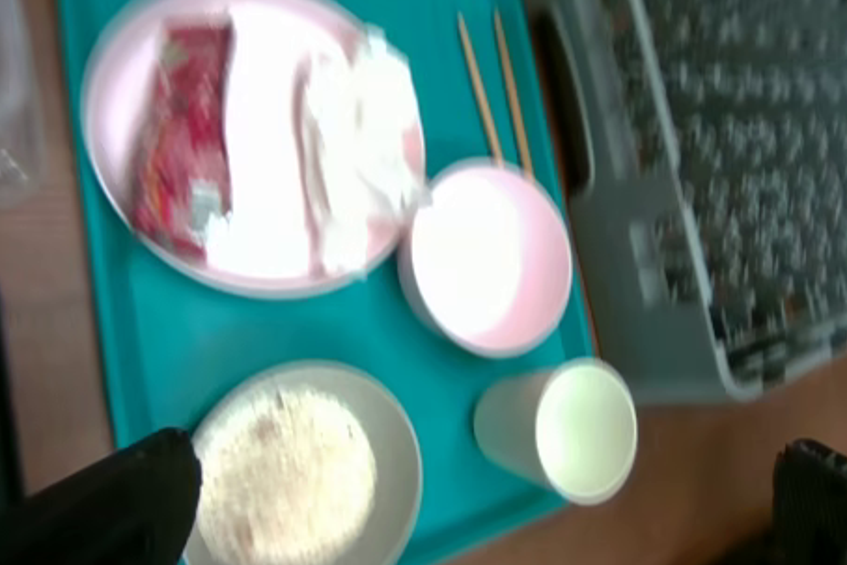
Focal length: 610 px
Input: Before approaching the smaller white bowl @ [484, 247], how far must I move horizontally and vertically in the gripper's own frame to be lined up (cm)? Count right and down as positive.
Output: (-0.3, 11.2)
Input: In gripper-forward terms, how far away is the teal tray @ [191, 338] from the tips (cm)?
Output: 19.5
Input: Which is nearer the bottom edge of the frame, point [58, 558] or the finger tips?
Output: point [58, 558]
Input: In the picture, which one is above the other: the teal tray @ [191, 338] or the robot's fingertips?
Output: the teal tray @ [191, 338]
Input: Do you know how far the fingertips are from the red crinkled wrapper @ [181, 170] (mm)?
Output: 279
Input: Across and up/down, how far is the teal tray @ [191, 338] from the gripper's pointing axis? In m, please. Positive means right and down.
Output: (-0.157, 0.112)
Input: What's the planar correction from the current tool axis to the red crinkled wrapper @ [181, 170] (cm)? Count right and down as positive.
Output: (-15.9, 3.0)
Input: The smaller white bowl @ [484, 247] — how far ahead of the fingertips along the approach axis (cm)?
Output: 30.6
